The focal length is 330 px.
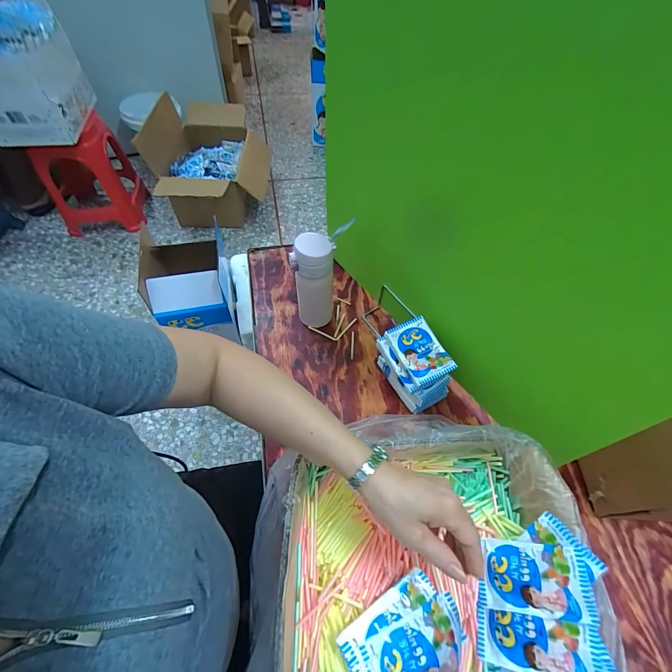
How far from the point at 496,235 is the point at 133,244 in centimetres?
173.2

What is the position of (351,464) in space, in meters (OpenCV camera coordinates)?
(0.015, 0.125, 0.319)

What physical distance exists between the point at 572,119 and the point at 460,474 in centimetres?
48.6

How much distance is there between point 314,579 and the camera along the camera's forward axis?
372 mm

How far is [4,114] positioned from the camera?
4.077 feet

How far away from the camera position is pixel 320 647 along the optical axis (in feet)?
1.092

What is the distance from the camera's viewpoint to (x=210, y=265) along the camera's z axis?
1077mm

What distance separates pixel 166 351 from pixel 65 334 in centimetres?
7.9

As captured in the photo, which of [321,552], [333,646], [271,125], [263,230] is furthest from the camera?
[271,125]

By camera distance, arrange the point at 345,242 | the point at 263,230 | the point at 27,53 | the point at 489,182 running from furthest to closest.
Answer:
1. the point at 263,230
2. the point at 27,53
3. the point at 345,242
4. the point at 489,182

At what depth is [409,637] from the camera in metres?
0.324

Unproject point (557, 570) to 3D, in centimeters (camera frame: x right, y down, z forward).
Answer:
(22.2, 23.6, 33.1)

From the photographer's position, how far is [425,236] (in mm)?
634

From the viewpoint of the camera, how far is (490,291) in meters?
0.735

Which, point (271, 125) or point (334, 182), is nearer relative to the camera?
point (334, 182)

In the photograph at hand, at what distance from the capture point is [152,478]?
0.254 m

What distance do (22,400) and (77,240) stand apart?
192.9 centimetres

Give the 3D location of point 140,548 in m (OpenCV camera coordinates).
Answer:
(-0.131, 0.143, 0.221)

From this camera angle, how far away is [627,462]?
461mm

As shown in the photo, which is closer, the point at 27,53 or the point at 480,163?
the point at 480,163

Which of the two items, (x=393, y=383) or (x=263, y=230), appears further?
(x=263, y=230)

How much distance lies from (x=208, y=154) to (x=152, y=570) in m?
2.099

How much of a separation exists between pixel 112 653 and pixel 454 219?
2.154ft
